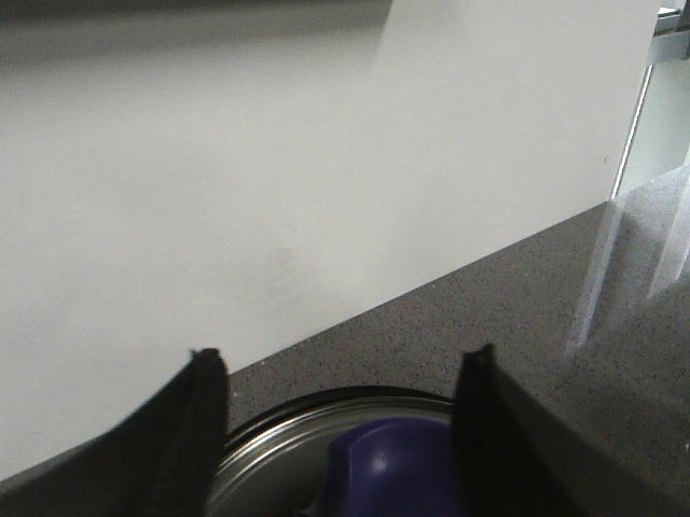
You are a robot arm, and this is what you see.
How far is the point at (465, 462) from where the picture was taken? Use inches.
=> Estimated at 4.6 inches.
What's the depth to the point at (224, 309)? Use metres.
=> Somewhere near 0.416 metres.
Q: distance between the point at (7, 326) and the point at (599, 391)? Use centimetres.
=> Somewhere around 44.1 centimetres.
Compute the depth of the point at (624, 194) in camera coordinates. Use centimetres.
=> The point at (624, 194) sits about 76.0 centimetres away.
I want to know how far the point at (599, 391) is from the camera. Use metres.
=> Somewhere near 0.449 metres.
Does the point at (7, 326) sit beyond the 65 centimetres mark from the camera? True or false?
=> false
